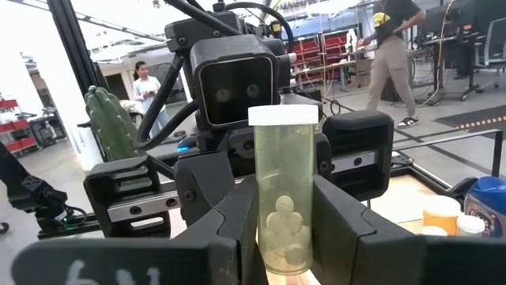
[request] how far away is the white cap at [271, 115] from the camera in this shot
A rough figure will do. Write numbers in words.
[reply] Nine centimetres.
